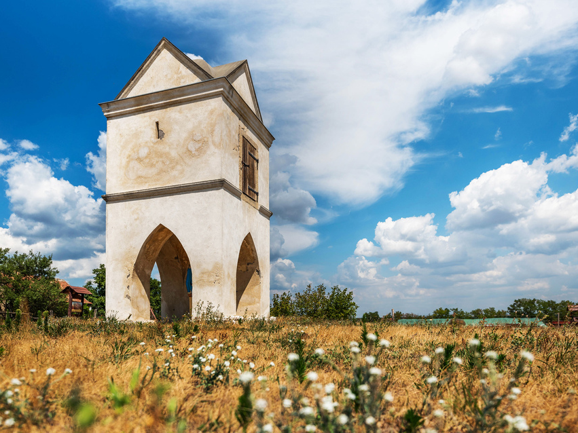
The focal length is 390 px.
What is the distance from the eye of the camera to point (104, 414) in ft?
9.44

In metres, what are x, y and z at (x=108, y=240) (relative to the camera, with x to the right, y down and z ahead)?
(-6.34, 0.84, 13.52)

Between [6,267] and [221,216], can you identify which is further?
[6,267]

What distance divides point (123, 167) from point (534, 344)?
42.4ft

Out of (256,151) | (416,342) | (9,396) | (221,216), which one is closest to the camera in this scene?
(9,396)

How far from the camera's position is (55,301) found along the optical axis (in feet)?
123

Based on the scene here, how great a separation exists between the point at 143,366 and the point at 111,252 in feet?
33.2

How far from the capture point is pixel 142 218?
13261 mm

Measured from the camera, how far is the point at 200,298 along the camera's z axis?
12.3m

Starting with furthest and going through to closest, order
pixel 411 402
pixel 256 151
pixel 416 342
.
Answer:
pixel 256 151
pixel 416 342
pixel 411 402

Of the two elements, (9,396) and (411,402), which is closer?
(9,396)

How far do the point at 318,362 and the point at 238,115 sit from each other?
10937mm

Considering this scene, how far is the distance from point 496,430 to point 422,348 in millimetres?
3328

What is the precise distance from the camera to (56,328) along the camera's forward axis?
7835mm

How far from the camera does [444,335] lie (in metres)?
7.59

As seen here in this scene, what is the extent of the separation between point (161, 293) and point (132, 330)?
9.64 meters

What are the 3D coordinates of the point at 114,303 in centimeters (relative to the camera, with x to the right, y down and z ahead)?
(-593, 296, 1309)

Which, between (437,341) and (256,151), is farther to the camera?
(256,151)

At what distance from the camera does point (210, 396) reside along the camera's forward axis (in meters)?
3.46

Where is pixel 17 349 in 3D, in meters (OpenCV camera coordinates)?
(-3.57, 1.76, 5.06)

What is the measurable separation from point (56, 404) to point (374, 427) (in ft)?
8.26

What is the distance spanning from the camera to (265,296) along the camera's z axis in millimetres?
15286

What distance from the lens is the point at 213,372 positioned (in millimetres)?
4072
